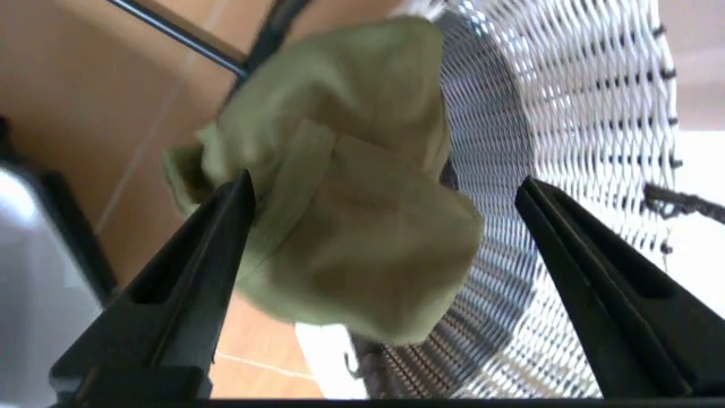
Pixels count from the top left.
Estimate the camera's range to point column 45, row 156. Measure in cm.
approximately 46.9cm

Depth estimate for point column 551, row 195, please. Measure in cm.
approximately 15.1cm

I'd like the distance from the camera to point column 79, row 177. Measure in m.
approximately 0.490m

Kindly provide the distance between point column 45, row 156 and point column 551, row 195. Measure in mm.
approximately 583mm

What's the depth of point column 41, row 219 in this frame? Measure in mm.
approximately 305mm

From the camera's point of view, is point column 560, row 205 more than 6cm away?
yes

